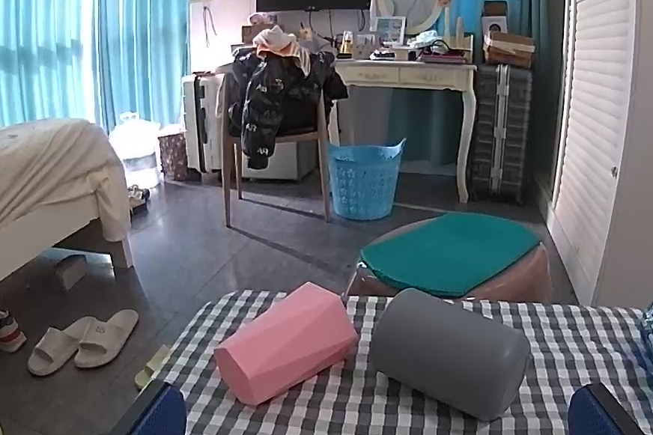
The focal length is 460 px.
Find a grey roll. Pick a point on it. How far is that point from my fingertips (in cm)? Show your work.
Where the fingertips would meet: at (379, 375), depth ≈ 13.1 cm
Grey roll: at (434, 345), depth ≈ 31.6 cm
Ahead = object depth − fingertip depth = 31.6 − 13.1 = 18.5 cm
Right of the fingertips ≈ 3.8 cm
Down from the fingertips ≈ 2.8 cm
Straight-line distance = √(ahead² + right² + down²) = √(18.5² + 3.8² + 2.8²) = 19.1 cm
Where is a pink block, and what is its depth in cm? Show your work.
Position in the image: (305, 332)
Opposite edges: (228, 385), (344, 307)
Span in the image = √((344 − 228)² + (385 − 307)²) = 140 px
Physical span ≈ 10.7 cm
Depth = focal length × physical span / span in the image = 460 × 10.7 / 140 = 35.2 cm
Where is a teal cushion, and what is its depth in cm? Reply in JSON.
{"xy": [451, 254], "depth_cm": 68.7}
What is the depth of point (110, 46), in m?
2.904
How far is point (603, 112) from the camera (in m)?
1.285
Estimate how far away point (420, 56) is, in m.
2.163
